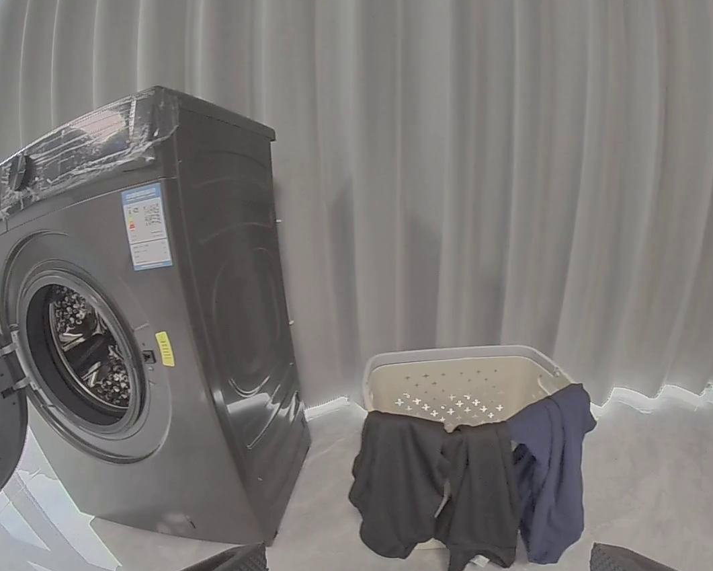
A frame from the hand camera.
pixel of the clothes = (437, 490)
